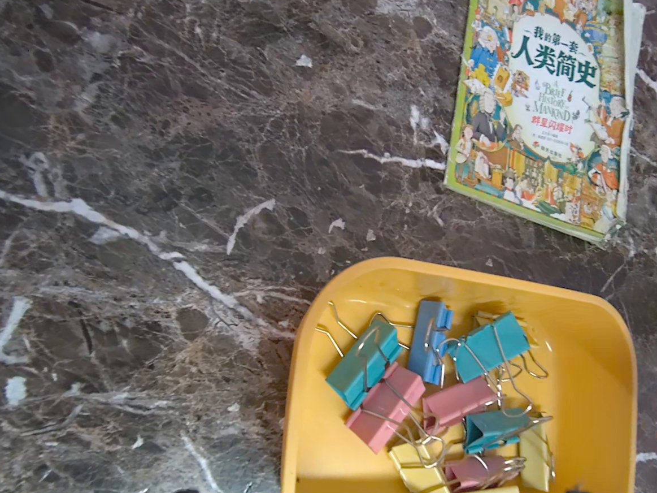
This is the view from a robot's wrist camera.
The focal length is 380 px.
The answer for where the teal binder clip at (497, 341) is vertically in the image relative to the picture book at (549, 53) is down.
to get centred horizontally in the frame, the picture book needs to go left.
